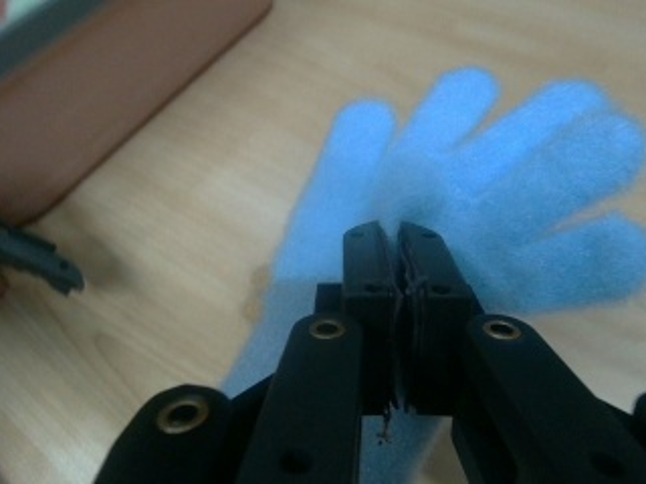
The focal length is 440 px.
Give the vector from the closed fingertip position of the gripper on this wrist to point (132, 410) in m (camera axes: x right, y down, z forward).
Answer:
(-0.097, 0.067, 0.082)

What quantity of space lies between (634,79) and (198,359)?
0.286 metres

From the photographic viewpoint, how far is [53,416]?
19.7cm

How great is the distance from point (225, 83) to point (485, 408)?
0.278 m

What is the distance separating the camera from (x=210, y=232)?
0.234m

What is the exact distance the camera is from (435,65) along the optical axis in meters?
0.276

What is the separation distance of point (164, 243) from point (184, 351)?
0.062 m

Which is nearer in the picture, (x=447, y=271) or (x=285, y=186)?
(x=447, y=271)

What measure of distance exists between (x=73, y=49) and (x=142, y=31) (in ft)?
0.135

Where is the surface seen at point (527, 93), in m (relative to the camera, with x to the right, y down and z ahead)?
(0.122, -0.088, 0.253)

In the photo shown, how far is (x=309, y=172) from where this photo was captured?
0.809ft

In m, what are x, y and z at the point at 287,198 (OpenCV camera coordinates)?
(-0.019, -0.023, 0.238)

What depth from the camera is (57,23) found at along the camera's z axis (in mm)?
206

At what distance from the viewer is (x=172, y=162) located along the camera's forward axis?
262 mm

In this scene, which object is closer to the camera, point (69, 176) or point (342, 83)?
point (69, 176)

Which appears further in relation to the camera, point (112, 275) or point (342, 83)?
point (342, 83)

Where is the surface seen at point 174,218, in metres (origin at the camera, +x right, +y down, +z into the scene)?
(-0.080, -0.013, 0.242)

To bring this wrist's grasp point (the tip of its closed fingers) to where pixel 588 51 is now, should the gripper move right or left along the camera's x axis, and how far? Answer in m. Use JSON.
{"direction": "right", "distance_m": 0.151}

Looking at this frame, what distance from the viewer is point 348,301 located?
0.261 ft

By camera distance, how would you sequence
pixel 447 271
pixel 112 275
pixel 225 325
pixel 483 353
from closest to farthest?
pixel 483 353
pixel 447 271
pixel 225 325
pixel 112 275

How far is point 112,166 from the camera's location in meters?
0.267

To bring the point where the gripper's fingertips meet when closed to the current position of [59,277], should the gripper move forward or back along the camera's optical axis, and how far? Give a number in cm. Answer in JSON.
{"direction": "forward", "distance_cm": 7.5}

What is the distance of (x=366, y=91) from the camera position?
0.888 ft

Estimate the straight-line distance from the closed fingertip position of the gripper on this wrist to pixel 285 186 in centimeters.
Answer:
14.0

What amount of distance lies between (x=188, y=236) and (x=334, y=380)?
0.621 feet

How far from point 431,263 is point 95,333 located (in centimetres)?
18.5

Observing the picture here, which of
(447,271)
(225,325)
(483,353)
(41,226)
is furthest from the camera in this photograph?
(41,226)
